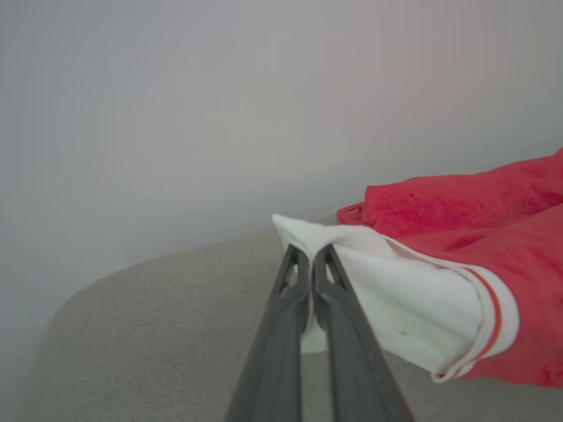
How far does the surface at (136, 179) lie from the point of view of this shot?

Around 425 mm.

Camera distance of the surface at (41, 81)?

Around 330 mm.

How far back from the lens is the surface at (113, 172)?

Around 416 mm.

What depth does the camera see the surface at (155, 378) at?

Around 291 mm.

Is the surface at (173, 175) or the surface at (203, 340) the nearer one?

The surface at (203, 340).

